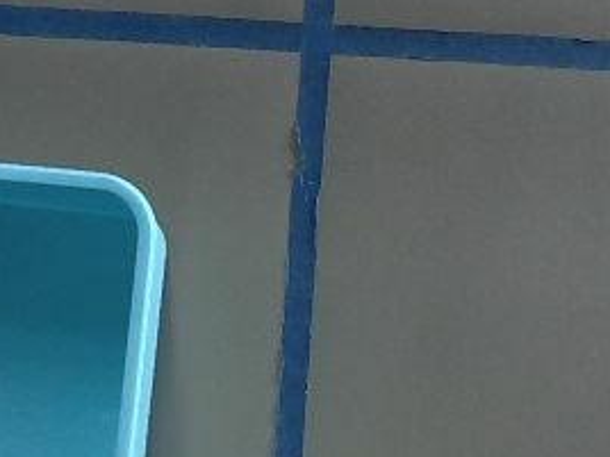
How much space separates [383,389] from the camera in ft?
1.20

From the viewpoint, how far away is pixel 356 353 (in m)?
0.36

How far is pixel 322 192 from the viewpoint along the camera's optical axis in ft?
1.20

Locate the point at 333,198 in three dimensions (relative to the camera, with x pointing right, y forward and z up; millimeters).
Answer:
(10, 366, 10)

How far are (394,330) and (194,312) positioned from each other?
0.07 meters

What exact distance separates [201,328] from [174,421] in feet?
0.11

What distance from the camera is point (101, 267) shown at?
36.2 centimetres

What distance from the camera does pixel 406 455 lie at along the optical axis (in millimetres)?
365

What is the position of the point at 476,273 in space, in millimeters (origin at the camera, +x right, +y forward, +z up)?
(59, 366, -16)

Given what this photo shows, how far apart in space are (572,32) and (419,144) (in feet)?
0.21

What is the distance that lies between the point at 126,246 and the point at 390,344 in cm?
9.8

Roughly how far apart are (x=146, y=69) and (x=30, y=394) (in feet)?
0.39

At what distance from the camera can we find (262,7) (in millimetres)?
366

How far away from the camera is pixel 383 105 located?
1.201 ft

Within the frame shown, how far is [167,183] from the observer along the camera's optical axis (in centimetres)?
36.5

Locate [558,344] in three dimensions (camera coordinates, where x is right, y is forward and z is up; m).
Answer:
(0.088, 0.366, -0.040)

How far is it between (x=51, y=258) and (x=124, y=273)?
0.03 m

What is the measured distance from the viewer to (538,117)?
36.7cm
